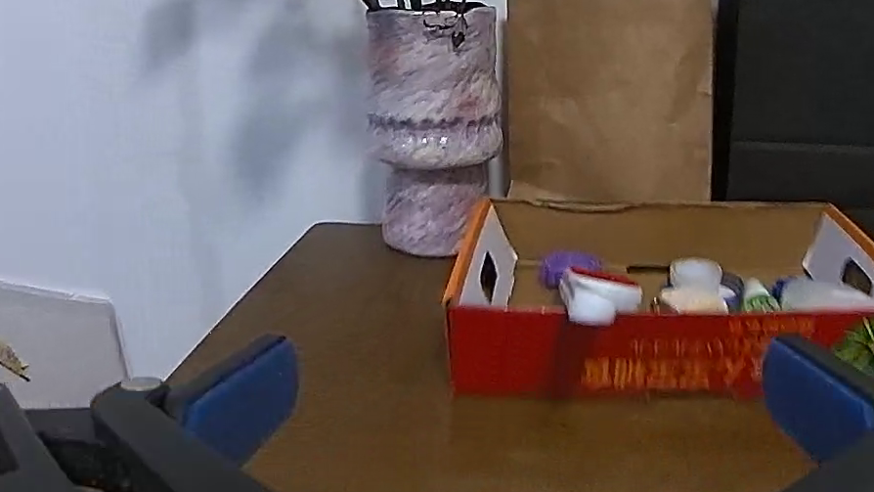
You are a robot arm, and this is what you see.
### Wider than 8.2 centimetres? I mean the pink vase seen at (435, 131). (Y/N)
Y

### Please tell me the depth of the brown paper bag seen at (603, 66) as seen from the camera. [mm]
Approx. 698 millimetres

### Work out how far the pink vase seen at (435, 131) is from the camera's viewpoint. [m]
Approx. 0.658 metres

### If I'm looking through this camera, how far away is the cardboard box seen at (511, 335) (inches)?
Approx. 17.7 inches

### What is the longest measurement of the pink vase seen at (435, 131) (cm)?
Approx. 23.4 centimetres

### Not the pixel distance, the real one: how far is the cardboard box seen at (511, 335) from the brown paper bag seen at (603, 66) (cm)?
Approx. 32.9 centimetres

